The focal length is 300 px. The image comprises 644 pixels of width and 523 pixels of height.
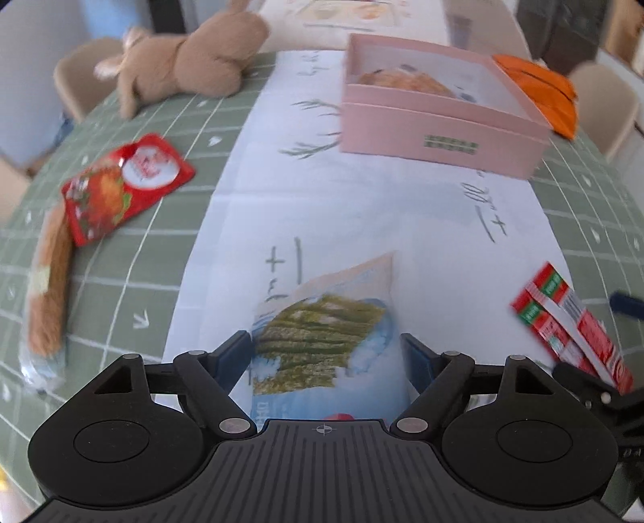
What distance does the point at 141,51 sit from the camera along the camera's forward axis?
276mm

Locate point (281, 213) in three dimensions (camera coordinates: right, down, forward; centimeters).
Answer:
(-3.0, -3.9, 22.0)

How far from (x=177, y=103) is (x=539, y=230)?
45.2 centimetres

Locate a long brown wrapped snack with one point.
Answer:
(48, 293)

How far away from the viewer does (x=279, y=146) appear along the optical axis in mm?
266

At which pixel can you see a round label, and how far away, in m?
(151,167), 0.238 m

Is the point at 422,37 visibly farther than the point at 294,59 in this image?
No

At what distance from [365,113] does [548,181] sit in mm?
216

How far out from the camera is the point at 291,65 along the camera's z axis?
1.248 feet

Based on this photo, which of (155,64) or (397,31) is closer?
(155,64)

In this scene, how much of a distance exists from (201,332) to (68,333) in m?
0.122

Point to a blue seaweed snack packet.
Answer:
[323, 334]

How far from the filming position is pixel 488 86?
0.996 ft

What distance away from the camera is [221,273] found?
0.193m

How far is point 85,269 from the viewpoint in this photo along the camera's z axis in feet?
0.641

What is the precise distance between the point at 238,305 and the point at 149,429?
0.424 ft

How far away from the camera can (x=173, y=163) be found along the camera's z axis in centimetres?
24.8

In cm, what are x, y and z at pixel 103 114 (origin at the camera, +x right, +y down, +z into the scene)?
(-36.3, -25.1, 35.4)

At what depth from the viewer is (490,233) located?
210 mm

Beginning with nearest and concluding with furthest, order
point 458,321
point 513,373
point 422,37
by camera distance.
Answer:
1. point 513,373
2. point 458,321
3. point 422,37
